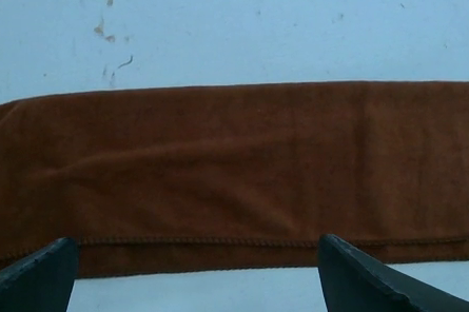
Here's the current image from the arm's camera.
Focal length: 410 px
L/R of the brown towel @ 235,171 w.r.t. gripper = right
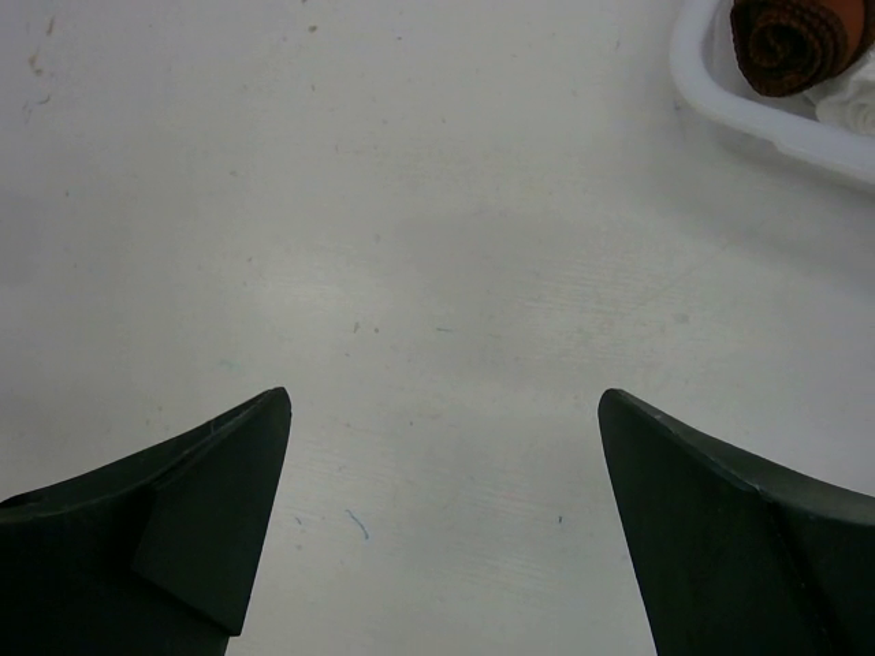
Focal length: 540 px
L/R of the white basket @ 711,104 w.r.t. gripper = right
